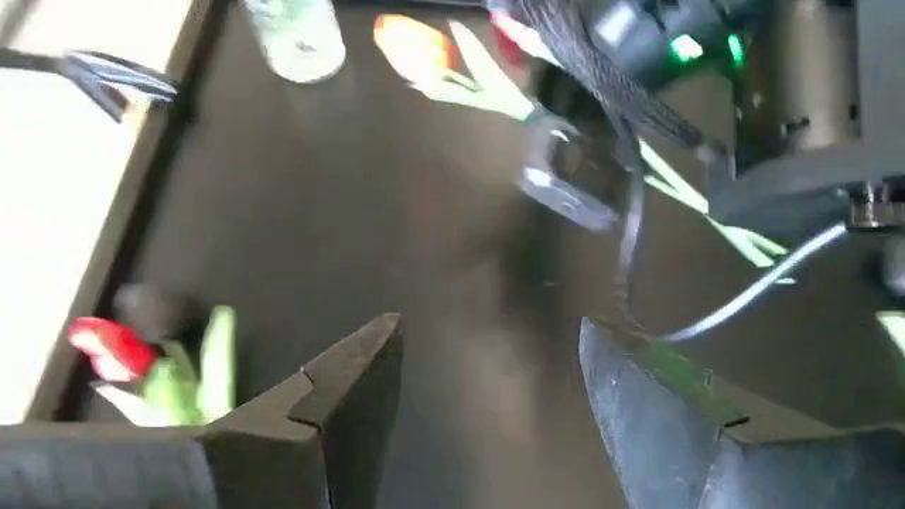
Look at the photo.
The red tulip at (x=108, y=341) within 0.22 m of the fingers' ends? (yes/no)
No
